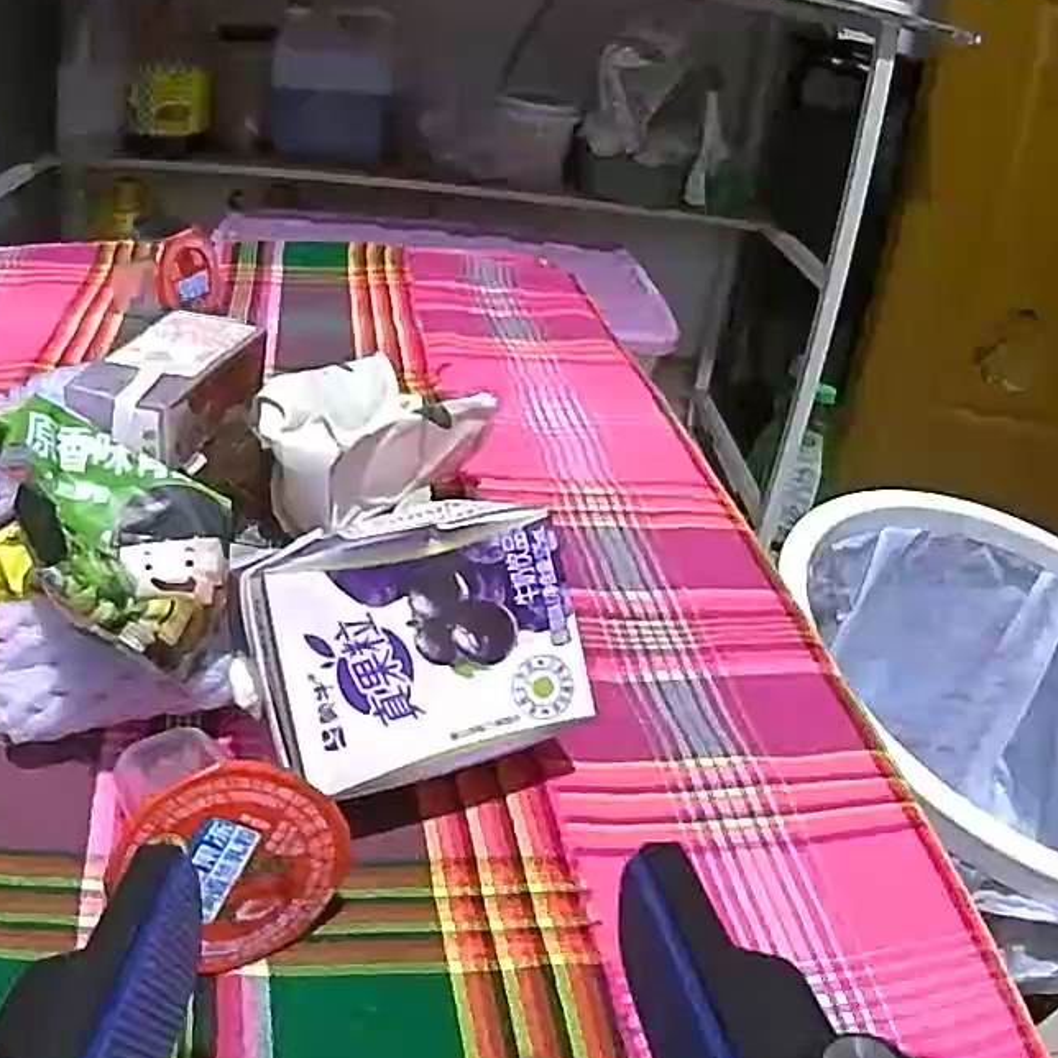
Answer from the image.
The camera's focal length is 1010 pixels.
Which way should the wrist camera pan, right or left, to bring the crumpled pale wrapper to the middle of the image?
Answer:
left
Suppose the crumpled pale wrapper moved straight down the image without any sideways drift. Would it end up in the right half of the frame?
Answer:
no
Which way should the red-lidded cup slide to reach the nearer side edge of the photo, left or right?
Answer:
left
